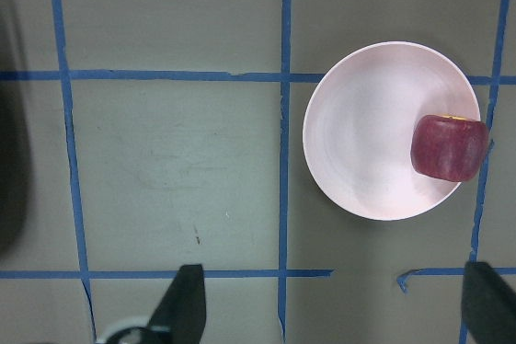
* **shift to point the fingers at the apple:** 130 mm right; 8 mm up
* **TCP advance needed to reach the apple:** 279 mm
